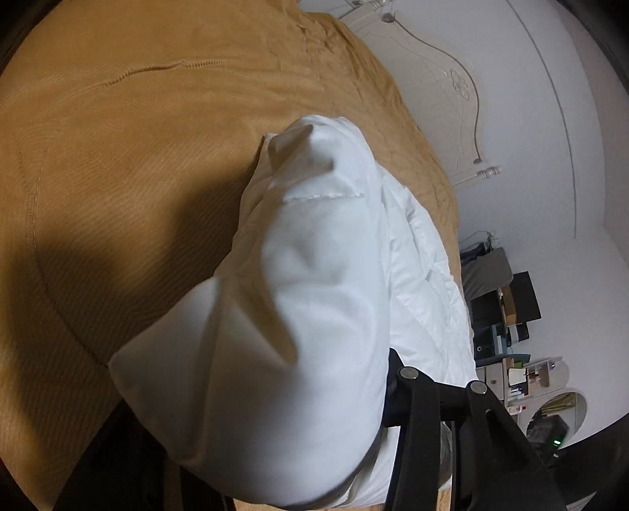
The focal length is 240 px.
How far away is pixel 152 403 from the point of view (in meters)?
0.046

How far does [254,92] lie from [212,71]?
0.167 feet

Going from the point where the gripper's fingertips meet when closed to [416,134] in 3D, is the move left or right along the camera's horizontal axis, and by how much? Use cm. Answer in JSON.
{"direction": "right", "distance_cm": 63.0}

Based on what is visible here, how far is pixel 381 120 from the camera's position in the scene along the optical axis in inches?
27.41

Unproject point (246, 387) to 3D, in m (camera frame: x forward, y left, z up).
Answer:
(0.048, 0.014, -0.028)

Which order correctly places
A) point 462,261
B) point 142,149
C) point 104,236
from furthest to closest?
1. point 462,261
2. point 142,149
3. point 104,236

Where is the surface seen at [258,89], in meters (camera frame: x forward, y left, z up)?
(0.197, 0.050, 0.179)

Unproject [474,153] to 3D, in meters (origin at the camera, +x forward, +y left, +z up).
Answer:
(1.253, -1.172, 0.768)

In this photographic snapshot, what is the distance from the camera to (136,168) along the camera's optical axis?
9.3 cm

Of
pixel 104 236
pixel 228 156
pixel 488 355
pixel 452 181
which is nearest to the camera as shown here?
pixel 104 236

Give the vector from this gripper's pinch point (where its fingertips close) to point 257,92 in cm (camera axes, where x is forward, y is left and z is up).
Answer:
(6.5, 5.0, 20.7)

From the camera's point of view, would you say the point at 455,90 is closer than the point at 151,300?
No

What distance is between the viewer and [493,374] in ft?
3.632

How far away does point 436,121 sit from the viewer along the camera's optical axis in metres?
1.202

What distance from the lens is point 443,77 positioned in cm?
96.9

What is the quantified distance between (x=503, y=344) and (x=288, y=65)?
6.168 feet

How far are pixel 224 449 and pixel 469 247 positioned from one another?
2.353 metres

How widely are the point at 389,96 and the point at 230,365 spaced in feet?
4.533

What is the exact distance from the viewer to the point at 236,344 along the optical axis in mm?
53

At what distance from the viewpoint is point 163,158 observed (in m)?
0.107

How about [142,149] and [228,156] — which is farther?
[228,156]

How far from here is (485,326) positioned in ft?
4.437

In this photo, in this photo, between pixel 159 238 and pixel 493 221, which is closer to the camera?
pixel 159 238

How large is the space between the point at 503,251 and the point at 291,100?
1828 mm

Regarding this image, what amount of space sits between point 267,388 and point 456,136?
178.1 cm

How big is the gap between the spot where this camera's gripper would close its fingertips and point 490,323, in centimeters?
187.6

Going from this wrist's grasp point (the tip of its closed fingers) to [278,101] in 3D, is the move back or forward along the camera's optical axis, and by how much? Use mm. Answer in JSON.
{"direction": "forward", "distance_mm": 88}
